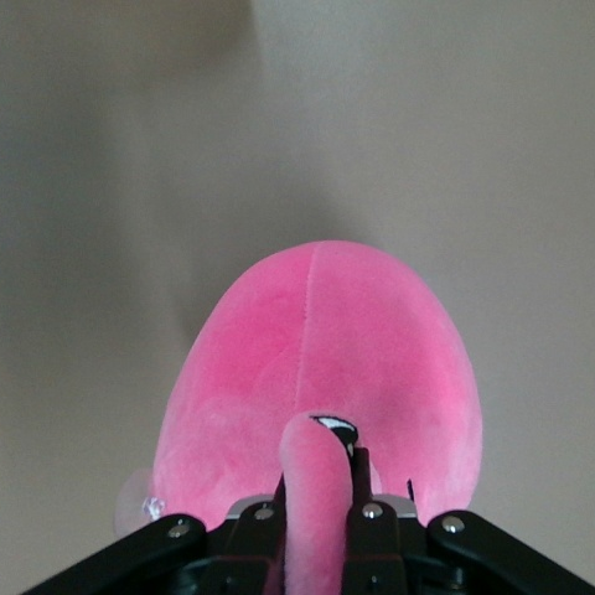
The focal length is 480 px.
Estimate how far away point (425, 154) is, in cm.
38.0
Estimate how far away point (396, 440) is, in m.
0.191
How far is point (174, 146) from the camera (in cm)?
37.6
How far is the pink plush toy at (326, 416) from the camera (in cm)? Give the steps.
Physical size ≈ 13.9 cm
Endpoints: (199, 335), (465, 505)
Size in pixels = √((465 - 199)² + (505 - 335)²) = 316 px
Distance = focal length · physical size / size in pixels = 480 · 13.9 / 316 = 21.1 cm
